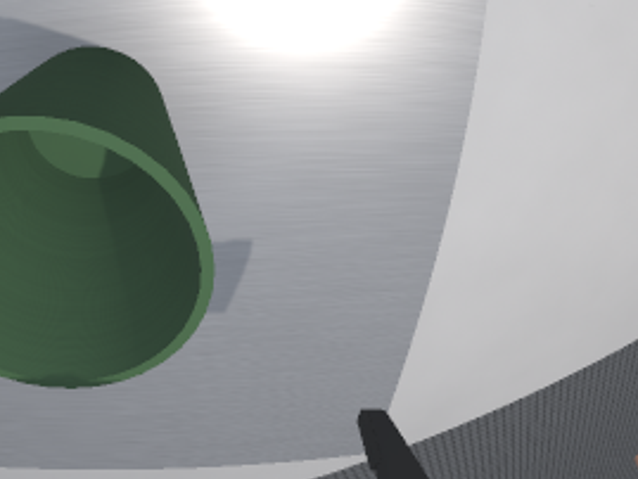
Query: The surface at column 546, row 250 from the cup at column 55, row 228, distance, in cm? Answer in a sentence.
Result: The segment joining the surface at column 546, row 250 and the cup at column 55, row 228 has a length of 23.5 cm.
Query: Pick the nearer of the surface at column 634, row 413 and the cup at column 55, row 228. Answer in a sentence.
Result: For the surface at column 634, row 413 versus the cup at column 55, row 228, closer to the camera is the cup at column 55, row 228.
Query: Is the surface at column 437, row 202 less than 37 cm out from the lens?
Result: yes
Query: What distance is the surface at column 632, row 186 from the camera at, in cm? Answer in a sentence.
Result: The depth at the surface at column 632, row 186 is 26.9 cm.
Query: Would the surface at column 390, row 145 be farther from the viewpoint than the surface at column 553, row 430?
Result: no
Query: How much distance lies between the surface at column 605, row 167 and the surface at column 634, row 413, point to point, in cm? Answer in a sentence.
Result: Going straight from the surface at column 605, row 167 to the surface at column 634, row 413 covers 215.7 cm.
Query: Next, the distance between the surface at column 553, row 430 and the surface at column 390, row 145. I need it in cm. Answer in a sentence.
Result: The distance separating the surface at column 553, row 430 and the surface at column 390, row 145 is roughly 193.9 cm.
